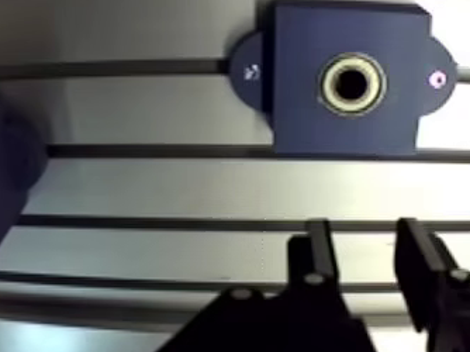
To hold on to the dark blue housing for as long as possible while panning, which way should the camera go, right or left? right
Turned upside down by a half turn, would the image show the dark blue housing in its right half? no
